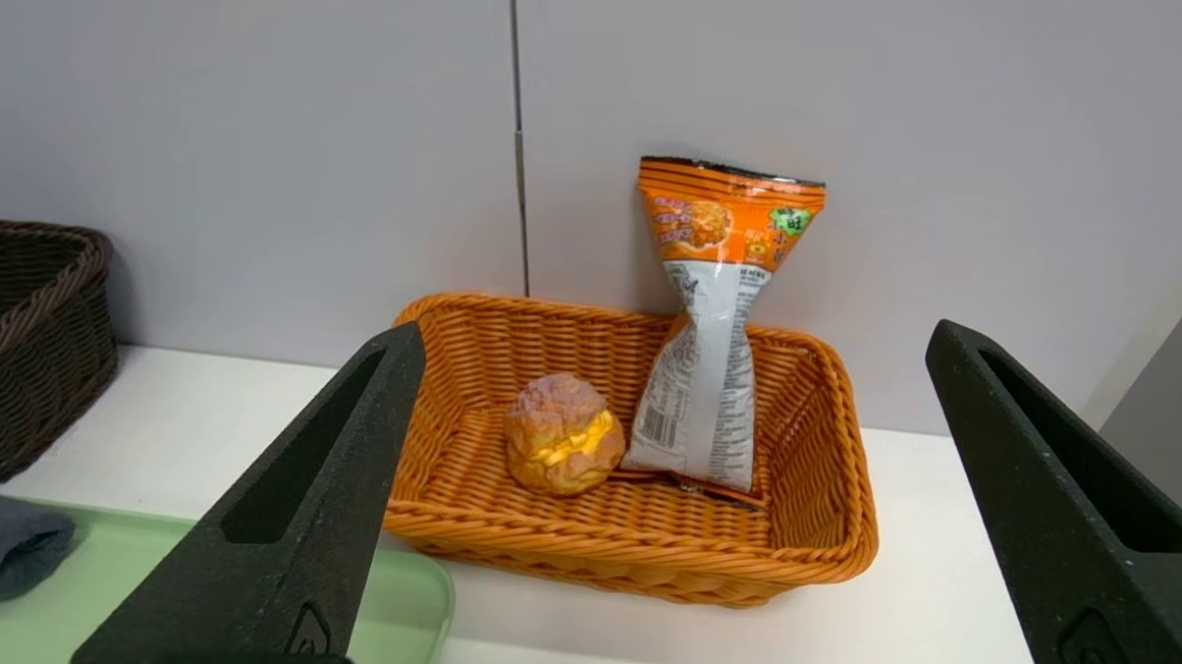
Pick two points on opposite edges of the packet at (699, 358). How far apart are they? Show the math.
True size ≈ 18.7 cm
Opposite edges: (678, 474), (735, 168)
Size in pixels = sqrt((735 - 678)^2 + (474 - 168)^2) = 311 px
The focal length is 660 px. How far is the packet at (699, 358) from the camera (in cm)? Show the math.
Distance = focal length * true size / size in pixels = 660 * 18.7 / 311 = 39.7 cm
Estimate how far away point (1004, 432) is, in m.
0.093
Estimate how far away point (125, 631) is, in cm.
6.1
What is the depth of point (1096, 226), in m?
0.391
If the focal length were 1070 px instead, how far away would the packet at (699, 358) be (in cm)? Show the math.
Distance = focal length * true size / size in pixels = 1070 * 18.7 / 311 = 64.3 cm
